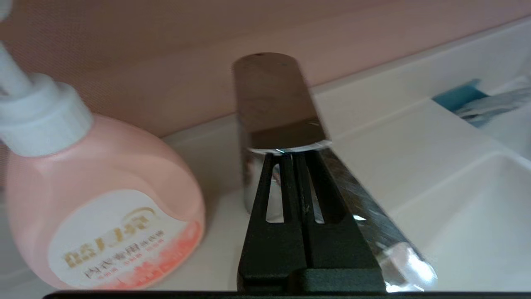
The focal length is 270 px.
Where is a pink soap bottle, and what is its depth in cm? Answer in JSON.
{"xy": [95, 199], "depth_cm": 14.7}
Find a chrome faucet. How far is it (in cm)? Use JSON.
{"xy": [273, 99], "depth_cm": 12.9}
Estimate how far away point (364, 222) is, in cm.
12.9
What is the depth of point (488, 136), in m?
0.333
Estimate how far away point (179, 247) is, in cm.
22.4
